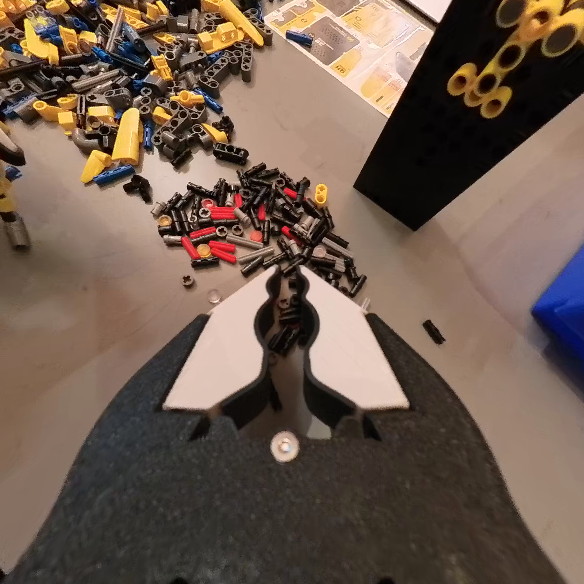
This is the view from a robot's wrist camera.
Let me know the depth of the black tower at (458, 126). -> Approximately 4.5 inches.
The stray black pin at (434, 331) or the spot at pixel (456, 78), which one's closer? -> The spot at pixel (456, 78) sits closer.
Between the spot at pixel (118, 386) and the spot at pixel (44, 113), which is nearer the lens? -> The spot at pixel (118, 386), it seems.
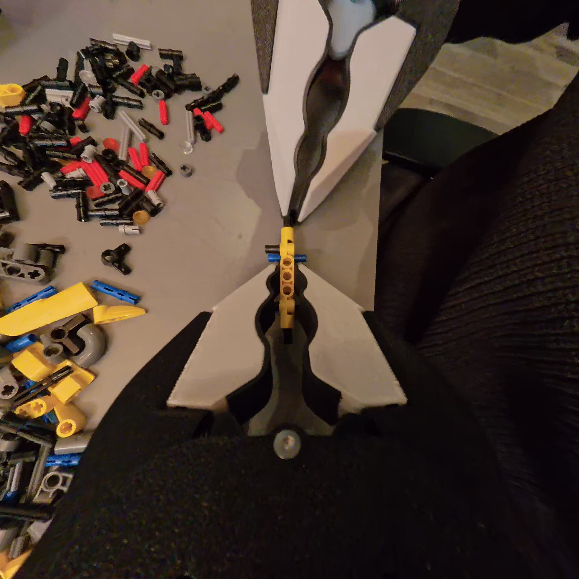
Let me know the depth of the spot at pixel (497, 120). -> Approximately 54.2 inches.
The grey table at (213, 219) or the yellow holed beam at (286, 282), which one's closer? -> The yellow holed beam sits closer.
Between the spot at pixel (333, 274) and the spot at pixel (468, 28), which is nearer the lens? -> The spot at pixel (333, 274), it seems.
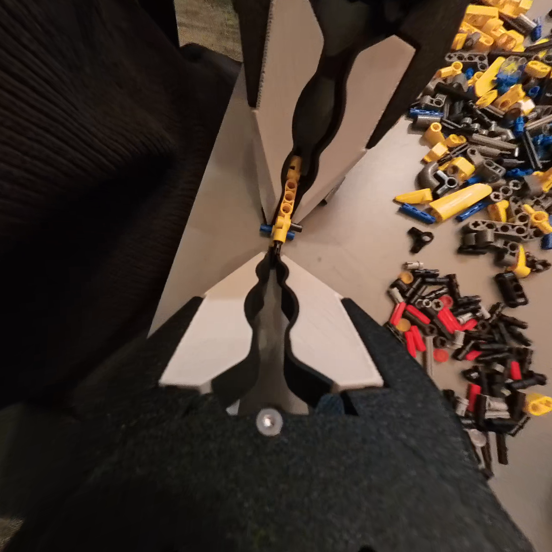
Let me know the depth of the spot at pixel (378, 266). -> Approximately 6.2 inches.
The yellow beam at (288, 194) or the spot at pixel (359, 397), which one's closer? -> The spot at pixel (359, 397) sits closer.
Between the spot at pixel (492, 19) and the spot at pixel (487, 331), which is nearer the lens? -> The spot at pixel (487, 331), it seems.
